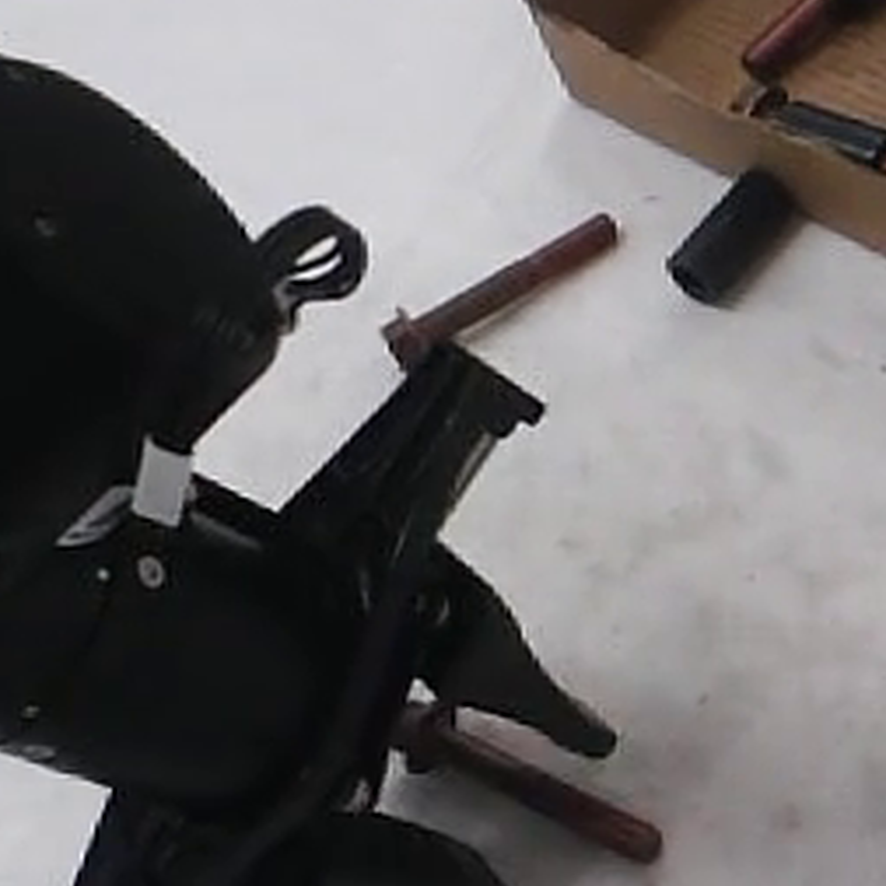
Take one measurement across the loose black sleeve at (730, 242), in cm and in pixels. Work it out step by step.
Real size ~ 3.9 cm
Opposite edges: (685, 293), (783, 183)
Size in the image = sqrt((783 - 685)**2 + (293 - 183)**2) = 147 px
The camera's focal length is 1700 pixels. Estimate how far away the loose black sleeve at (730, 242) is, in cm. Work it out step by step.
Depth = focal length * real size / size in the image = 1700 * 3.9 / 147 = 45.1 cm
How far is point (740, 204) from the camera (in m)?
0.468
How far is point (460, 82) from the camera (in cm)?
56.0
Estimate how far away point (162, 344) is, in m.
0.248
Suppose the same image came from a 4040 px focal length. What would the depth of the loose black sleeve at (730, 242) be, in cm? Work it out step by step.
Depth = focal length * real size / size in the image = 4040 * 3.9 / 147 = 107.2 cm
